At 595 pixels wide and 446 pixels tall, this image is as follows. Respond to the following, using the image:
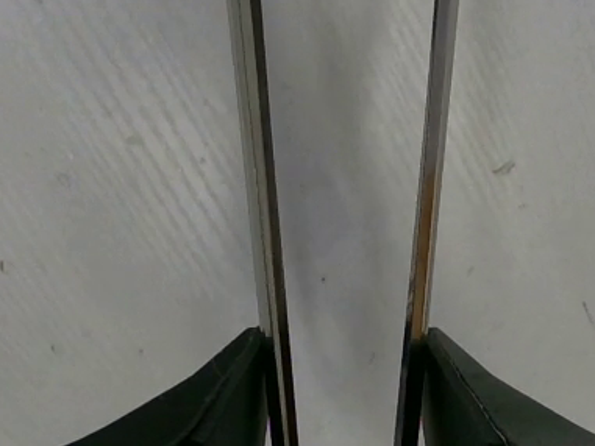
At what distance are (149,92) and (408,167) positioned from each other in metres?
0.080

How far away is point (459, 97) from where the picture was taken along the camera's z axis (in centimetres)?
18.2

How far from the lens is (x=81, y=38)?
0.177m

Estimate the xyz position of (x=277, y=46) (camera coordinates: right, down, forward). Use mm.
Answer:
(-5, -50, 178)

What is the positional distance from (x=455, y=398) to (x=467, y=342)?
111 millimetres

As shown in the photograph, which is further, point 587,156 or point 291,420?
point 291,420

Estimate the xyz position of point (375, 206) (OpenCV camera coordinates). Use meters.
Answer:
(0.025, -0.005, 0.193)

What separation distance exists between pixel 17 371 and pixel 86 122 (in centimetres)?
9.0

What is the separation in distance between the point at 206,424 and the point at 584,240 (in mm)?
156

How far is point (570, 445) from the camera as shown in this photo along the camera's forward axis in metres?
0.077

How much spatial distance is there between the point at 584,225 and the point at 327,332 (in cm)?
9.3

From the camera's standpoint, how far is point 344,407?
21.7 cm

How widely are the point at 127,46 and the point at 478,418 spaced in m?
0.140

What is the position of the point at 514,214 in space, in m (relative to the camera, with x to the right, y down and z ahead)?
(0.070, -0.003, 0.194)

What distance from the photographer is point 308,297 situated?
0.666 feet

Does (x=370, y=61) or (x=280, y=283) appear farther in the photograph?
(x=280, y=283)

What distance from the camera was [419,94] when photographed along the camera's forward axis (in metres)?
0.182

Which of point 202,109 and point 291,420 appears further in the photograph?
point 291,420

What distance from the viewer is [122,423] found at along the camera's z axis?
0.090 m

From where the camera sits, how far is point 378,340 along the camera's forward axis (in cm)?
20.9

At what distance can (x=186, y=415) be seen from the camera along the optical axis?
0.091 metres
